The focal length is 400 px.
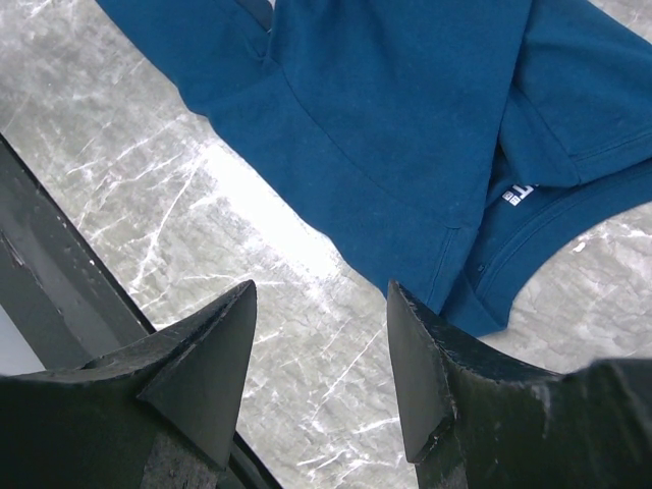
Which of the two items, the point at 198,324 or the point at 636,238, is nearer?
the point at 198,324

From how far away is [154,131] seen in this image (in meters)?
0.36

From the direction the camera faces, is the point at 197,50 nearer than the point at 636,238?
No

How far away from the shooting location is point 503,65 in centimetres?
24.6

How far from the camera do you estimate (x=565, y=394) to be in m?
0.04

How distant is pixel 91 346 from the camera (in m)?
0.37

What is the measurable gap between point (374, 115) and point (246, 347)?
199mm

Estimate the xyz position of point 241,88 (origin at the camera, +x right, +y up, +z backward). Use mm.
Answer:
(-74, 125, -323)

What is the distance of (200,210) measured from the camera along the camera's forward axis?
343mm

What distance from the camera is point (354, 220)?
0.28m

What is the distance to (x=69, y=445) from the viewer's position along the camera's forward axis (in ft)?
0.17

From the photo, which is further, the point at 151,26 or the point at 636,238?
the point at 151,26

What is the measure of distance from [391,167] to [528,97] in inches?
3.77

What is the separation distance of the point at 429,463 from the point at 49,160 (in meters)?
0.46

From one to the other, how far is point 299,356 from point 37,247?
29.9cm

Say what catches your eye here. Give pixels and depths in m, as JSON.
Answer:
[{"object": "dark bar", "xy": [51, 256], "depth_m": 0.394}, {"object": "t-shirt", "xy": [387, 112], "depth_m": 0.275}, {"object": "white label", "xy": [518, 194], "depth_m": 0.261}]

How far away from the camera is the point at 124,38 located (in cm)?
37.6

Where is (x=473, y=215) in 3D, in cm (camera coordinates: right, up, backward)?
(8.8, 1.7, -25.4)
